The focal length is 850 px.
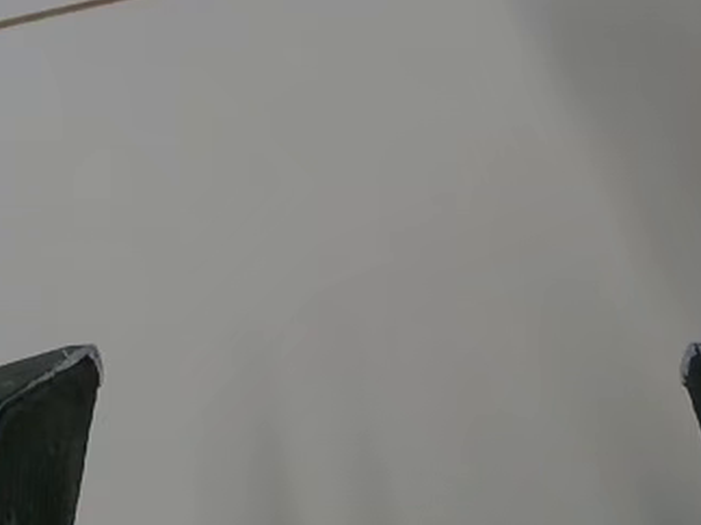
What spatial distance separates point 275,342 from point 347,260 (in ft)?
0.09

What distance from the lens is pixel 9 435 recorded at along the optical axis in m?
0.07

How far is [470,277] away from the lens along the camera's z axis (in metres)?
0.20

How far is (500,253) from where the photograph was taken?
208 mm

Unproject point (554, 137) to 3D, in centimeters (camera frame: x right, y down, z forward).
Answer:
(5.5, -3.4, 23.2)

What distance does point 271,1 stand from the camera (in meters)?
0.28

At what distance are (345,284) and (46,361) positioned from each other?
0.12m

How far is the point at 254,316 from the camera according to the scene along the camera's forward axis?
203mm

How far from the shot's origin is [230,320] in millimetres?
202

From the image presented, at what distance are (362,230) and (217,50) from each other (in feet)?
0.29

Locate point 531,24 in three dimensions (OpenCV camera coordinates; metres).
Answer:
(0.055, -0.072, 0.261)

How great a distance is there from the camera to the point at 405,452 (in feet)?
0.58

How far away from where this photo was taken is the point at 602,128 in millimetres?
233

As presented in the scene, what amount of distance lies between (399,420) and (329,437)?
1.5 cm

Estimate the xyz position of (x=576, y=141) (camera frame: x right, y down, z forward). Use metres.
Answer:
(0.060, -0.032, 0.230)

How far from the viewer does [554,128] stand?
0.768 feet

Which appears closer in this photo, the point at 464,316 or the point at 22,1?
the point at 464,316

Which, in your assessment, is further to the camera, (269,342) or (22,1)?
(22,1)

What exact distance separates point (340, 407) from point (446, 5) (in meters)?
0.14

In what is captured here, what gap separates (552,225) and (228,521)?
0.347 feet
